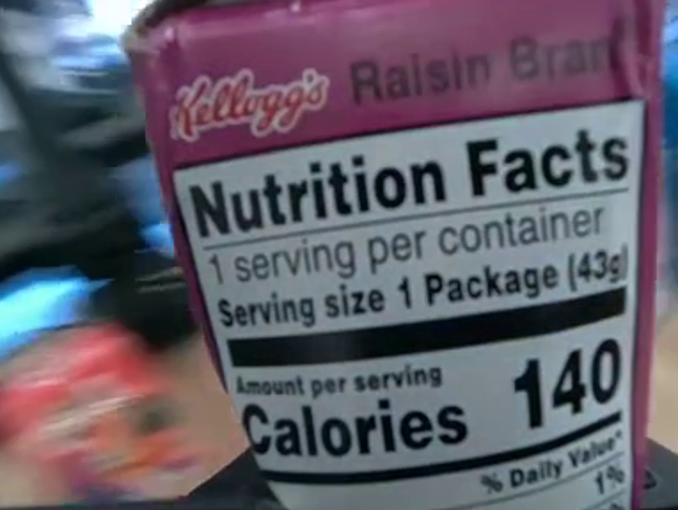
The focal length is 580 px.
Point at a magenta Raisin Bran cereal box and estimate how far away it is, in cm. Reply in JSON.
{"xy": [405, 116], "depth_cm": 5.1}
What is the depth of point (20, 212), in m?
0.891
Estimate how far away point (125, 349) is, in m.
0.347
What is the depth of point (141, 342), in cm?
53.5
